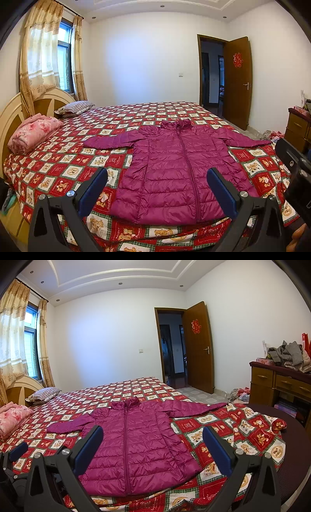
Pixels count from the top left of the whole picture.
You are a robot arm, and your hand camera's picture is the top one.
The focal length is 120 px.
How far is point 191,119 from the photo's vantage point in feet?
3.091

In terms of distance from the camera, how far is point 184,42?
199.4cm

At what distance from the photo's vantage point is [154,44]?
199.6 cm

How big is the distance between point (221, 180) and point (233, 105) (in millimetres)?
2959

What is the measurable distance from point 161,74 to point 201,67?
911mm

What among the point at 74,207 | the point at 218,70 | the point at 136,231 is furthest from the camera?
the point at 218,70

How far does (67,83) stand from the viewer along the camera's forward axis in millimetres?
1615

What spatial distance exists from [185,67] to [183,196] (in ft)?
8.445

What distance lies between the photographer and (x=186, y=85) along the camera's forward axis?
2421 mm

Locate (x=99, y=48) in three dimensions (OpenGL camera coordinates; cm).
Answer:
(-123.7, 185.6, -187.9)

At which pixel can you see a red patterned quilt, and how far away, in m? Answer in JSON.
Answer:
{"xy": [64, 165], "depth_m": 0.426}

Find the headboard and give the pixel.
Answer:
[12,114]

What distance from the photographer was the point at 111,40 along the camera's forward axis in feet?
6.070

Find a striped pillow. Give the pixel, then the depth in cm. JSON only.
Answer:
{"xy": [76, 107], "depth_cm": 134.2}

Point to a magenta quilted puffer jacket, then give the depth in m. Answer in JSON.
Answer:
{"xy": [175, 166], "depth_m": 0.418}

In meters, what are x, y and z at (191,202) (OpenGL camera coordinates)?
(0.096, -0.193, -0.284)

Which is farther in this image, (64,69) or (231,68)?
(231,68)

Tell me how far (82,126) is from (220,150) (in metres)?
1.056

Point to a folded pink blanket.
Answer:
(33, 134)

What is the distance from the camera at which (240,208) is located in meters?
0.051

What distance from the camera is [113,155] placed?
52.9cm

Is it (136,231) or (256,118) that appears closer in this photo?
(136,231)
